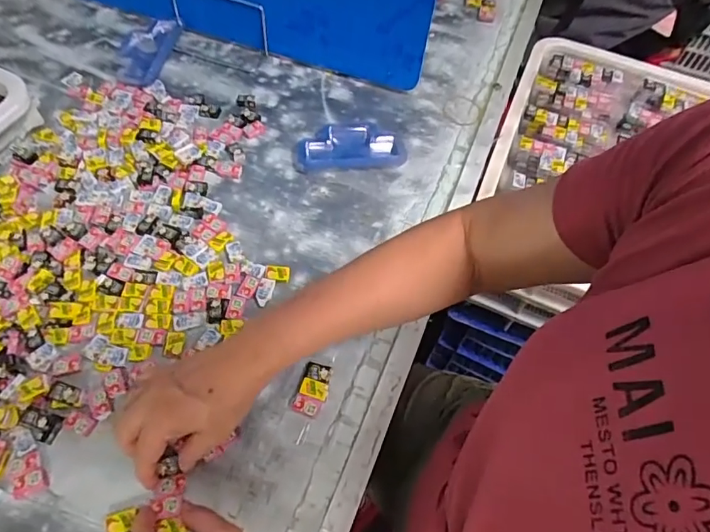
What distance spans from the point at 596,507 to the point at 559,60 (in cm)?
79.8

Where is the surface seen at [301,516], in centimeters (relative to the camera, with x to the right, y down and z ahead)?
(-4.8, 22.2, 44.0)

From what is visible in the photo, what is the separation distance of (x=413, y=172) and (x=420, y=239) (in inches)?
9.50

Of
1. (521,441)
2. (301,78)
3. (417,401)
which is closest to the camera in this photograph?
(521,441)

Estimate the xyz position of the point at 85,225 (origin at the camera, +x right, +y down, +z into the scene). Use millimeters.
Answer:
(-307, -46, 567)

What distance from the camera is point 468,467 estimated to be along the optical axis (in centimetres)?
33.6

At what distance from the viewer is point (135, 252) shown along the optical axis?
0.557m

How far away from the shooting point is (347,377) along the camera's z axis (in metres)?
0.501

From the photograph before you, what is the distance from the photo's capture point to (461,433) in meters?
0.435

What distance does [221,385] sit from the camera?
405 millimetres

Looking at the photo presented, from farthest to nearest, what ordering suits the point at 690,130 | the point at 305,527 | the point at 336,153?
1. the point at 336,153
2. the point at 305,527
3. the point at 690,130

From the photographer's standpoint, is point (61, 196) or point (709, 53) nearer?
point (61, 196)

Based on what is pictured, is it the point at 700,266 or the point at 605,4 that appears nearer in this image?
the point at 700,266

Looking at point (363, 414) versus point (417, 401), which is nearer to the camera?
point (363, 414)

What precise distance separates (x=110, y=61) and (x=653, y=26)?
96.1 cm

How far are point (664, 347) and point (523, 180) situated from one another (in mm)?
497

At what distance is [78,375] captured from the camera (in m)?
0.485

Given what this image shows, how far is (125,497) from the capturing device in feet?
1.429

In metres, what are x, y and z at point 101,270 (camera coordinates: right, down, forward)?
(-0.278, 0.005, 0.544)

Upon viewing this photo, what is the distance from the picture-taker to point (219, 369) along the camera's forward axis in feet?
1.342

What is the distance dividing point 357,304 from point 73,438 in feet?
0.954

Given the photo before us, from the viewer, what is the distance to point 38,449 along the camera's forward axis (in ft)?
1.475

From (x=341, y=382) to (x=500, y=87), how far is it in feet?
1.675
